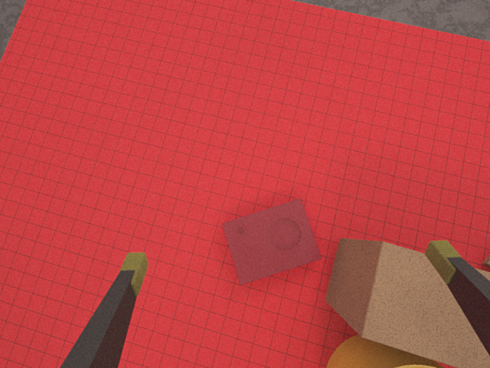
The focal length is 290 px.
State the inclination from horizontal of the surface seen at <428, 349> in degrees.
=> around 0 degrees
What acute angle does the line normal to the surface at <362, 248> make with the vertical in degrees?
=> around 90 degrees
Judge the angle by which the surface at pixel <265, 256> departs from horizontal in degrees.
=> around 0 degrees
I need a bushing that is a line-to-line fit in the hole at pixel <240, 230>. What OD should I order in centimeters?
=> around 0.8 cm
